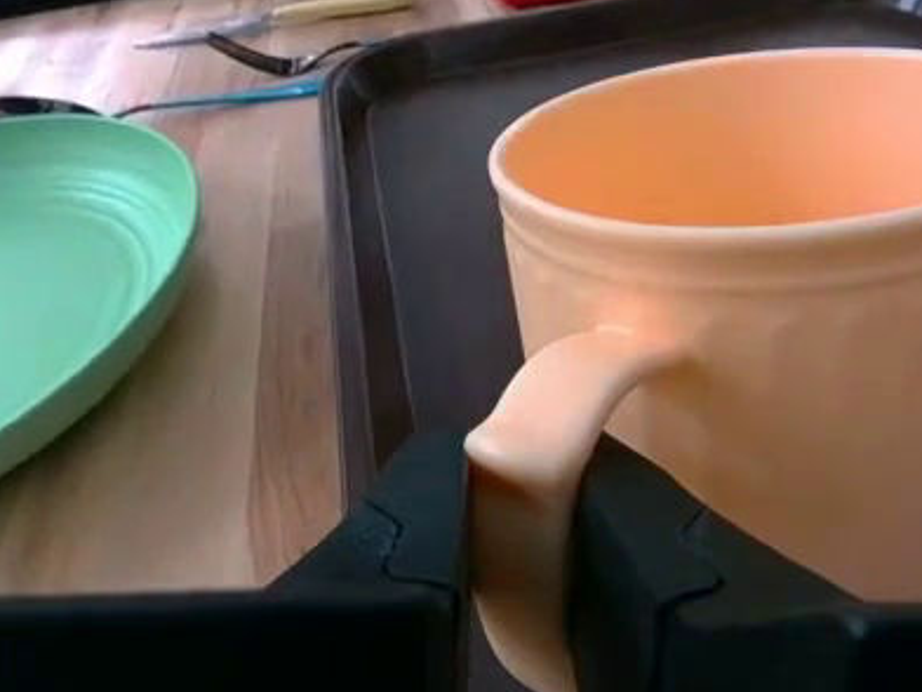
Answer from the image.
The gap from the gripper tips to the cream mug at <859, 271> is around 4.9 centimeters.
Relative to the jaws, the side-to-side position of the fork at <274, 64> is 12.7 centimeters to the left.
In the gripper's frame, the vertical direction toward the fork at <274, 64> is up.
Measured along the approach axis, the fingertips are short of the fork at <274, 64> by 41.7 centimeters.
